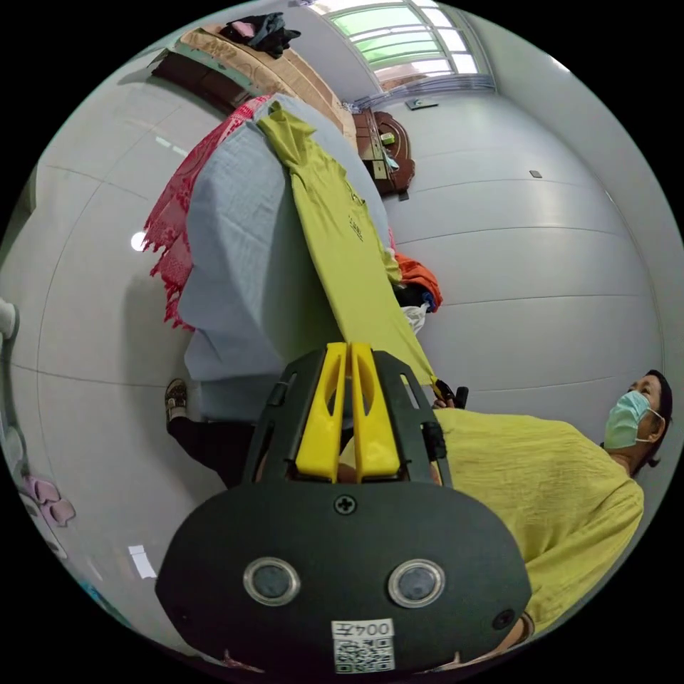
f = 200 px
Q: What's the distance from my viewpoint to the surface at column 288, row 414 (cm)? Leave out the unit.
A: 7.7
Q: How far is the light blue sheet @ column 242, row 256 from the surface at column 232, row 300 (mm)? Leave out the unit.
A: 65
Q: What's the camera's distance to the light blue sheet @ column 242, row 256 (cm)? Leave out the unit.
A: 25.0
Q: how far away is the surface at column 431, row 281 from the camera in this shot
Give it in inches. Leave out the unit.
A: 40.0
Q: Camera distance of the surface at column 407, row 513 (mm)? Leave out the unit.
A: 43
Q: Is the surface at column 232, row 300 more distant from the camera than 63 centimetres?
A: No
